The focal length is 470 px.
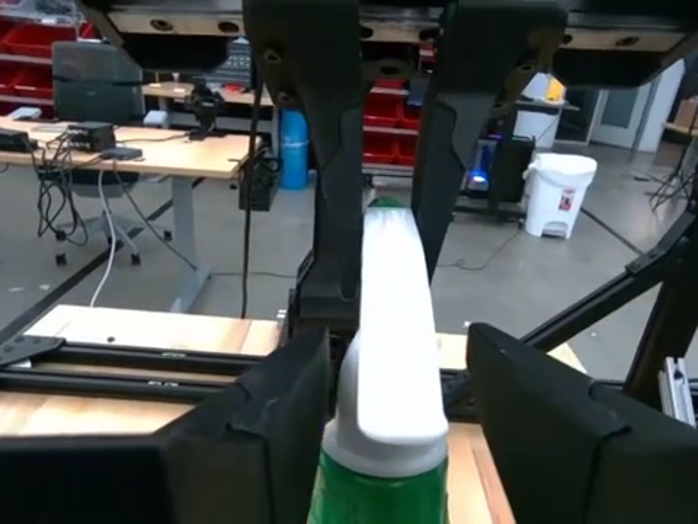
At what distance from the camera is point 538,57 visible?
0.133m

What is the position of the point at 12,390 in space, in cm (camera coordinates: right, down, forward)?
(-36.9, 14.1, 51.8)

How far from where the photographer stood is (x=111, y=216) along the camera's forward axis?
266.2cm

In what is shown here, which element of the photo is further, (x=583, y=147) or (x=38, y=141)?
(x=583, y=147)

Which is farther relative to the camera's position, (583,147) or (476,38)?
(583,147)

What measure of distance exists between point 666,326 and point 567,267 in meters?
2.977

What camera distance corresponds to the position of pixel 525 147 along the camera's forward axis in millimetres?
3745

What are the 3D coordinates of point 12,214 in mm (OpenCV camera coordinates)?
(-2225, -312, 3134)

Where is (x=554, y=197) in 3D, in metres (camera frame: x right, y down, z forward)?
(1.573, -0.494, 3.556)

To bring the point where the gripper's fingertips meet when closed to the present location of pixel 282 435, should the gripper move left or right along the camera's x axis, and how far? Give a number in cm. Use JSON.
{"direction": "left", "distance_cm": 2.2}

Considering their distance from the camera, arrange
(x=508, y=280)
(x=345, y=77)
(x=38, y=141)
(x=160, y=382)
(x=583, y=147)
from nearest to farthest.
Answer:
(x=345, y=77) < (x=160, y=382) < (x=38, y=141) < (x=508, y=280) < (x=583, y=147)

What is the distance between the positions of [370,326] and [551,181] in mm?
3797

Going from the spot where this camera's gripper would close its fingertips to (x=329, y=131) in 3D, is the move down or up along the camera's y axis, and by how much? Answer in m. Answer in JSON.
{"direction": "up", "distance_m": 0.055}

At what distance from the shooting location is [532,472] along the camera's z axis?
0.245 ft

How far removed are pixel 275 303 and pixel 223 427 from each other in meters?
2.388

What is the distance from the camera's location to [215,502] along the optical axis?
4.5cm

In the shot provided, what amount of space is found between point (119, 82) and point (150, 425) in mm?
2729

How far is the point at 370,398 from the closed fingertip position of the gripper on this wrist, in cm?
3.1

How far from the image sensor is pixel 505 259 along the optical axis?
3225 millimetres

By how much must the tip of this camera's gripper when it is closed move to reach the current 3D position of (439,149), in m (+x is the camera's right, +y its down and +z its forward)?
(0.012, -0.051, 0.019)

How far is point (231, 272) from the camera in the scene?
8.755ft

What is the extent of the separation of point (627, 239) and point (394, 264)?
4312mm

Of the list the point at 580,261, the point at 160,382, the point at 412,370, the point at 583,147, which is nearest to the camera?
the point at 412,370

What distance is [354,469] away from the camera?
88 millimetres

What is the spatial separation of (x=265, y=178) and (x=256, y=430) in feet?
7.062

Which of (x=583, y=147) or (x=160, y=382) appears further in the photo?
(x=583, y=147)

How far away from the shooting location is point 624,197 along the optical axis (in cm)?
490.0
